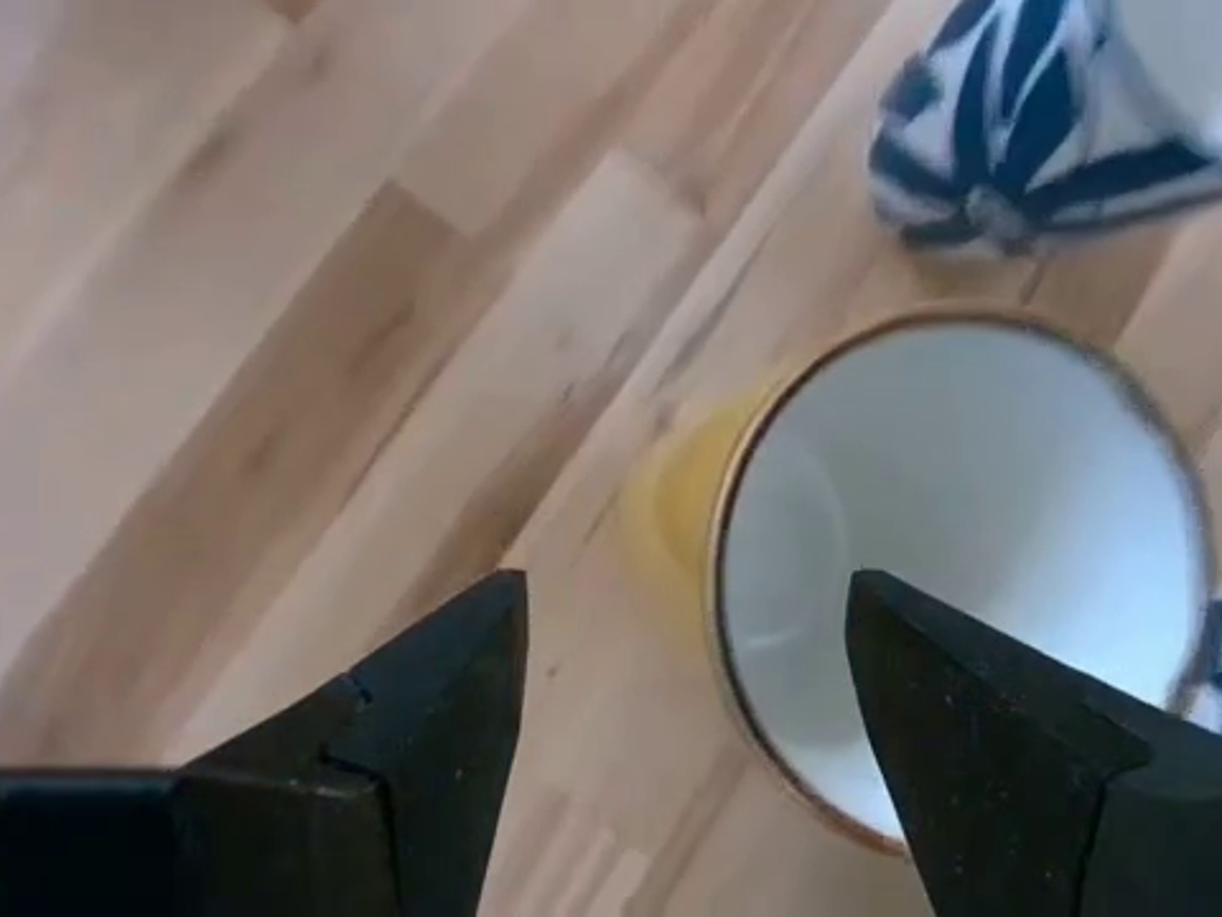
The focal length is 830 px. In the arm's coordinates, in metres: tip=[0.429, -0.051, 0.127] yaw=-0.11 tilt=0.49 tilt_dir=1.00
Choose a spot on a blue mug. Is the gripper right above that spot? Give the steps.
Blue mug: at (1085, 115)
Spot straight below the gripper: (556, 570)
Gap right in the image ≈ 0.098 m
Gap up in the image ≈ 0.097 m
Image right, in the arm's axes = (cos(yaw), sin(yaw)) = (cos(-0.11), sin(-0.11)) = (0.994, -0.110)
Image up, in the arm's axes = (-sin(yaw), cos(yaw)) = (0.110, 0.994)
Move = gap right × image right + gap up × image up = 0.098 × (0.994, -0.110) + 0.097 × (0.110, 0.994) = (0.108, 0.086) m
New position = tip + move = (0.429, -0.051) + (0.108, 0.086) = (0.537, 0.035) m
Length of the move = √(0.108² + 0.086²) = 0.138 m
Lined up (within 0.02 m)? 0.138 ≥ 0.02, so no
